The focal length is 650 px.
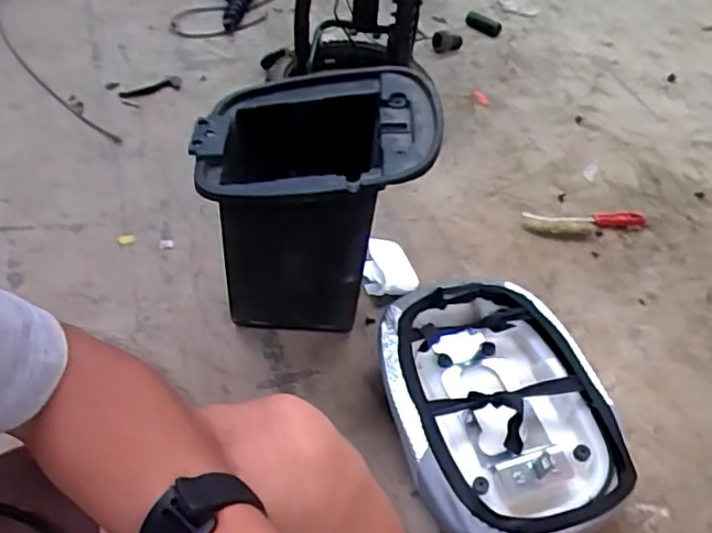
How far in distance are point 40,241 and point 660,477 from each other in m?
0.972

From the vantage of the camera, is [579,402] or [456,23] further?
[456,23]

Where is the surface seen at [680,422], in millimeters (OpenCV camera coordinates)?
(458, 220, 910)

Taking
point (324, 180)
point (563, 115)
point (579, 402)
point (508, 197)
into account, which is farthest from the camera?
point (563, 115)

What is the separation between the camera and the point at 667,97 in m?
1.428

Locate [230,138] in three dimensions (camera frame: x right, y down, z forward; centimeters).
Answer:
(-16.1, -16.6, 83.2)

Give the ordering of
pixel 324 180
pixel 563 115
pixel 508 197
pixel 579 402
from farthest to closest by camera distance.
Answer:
pixel 563 115 > pixel 508 197 > pixel 579 402 > pixel 324 180

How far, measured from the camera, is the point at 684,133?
4.421 ft

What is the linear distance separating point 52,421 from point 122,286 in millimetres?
645

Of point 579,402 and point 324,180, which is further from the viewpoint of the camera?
point 579,402

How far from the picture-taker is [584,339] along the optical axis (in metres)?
0.984

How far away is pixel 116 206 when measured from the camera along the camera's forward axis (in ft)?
3.506

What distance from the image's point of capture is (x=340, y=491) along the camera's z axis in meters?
0.417

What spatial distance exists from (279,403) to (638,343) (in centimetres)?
75.1

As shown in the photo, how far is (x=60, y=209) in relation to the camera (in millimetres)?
1062

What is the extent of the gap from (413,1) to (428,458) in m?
0.705

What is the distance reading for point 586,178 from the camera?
1219 mm

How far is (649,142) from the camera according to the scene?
1289mm

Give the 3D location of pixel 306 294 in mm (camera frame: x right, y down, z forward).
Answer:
(-66, 38, 871)

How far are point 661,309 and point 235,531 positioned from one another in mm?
924

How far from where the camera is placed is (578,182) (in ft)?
3.989

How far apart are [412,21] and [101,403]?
88.1cm

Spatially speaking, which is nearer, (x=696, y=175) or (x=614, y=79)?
(x=696, y=175)
